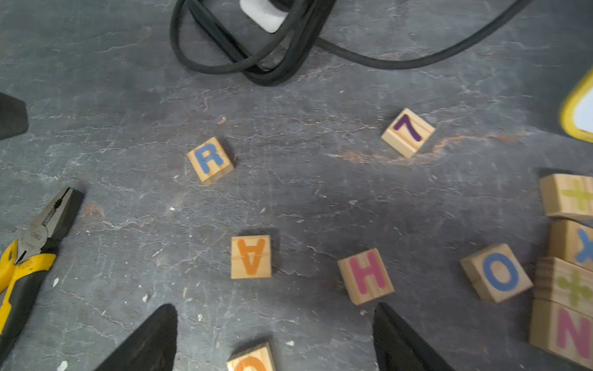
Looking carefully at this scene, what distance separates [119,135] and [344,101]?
0.741 ft

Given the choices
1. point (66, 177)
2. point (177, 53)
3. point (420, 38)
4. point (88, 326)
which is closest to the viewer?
point (88, 326)

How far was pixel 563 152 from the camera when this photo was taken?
9.38 inches

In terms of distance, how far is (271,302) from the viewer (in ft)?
0.631

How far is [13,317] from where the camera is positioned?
16.8cm

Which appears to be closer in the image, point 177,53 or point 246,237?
point 246,237

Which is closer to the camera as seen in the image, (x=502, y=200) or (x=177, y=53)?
(x=502, y=200)

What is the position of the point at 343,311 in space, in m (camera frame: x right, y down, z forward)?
(0.035, 0.089, 0.193)

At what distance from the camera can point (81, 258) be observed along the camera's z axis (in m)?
0.195

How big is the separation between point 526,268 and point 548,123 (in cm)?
13.1

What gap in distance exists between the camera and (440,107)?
0.249 m

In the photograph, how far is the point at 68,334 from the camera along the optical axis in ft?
0.586

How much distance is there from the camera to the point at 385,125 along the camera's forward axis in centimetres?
24.2

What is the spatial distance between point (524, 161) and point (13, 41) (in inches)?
21.82

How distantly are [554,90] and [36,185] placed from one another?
0.503 meters

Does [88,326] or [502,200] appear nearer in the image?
[88,326]

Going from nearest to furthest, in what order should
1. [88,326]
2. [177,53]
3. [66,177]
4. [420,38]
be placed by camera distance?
[88,326] < [66,177] < [177,53] < [420,38]

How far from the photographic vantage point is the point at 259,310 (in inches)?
7.49

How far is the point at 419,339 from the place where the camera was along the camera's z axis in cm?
7.8

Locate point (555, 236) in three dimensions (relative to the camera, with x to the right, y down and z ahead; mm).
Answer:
(199, 37, 210)

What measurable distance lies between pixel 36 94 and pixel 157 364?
1.069ft

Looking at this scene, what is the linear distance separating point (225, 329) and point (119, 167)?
0.169 m

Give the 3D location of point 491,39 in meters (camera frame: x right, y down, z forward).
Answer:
(0.202, -0.143, 0.276)
